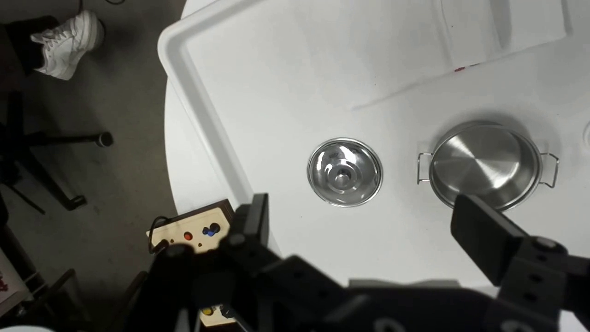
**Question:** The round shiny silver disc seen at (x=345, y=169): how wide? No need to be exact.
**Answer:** Roughly 9 centimeters.

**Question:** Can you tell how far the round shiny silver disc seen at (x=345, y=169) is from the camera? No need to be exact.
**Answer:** The camera is 42 centimeters from the round shiny silver disc seen at (x=345, y=169).

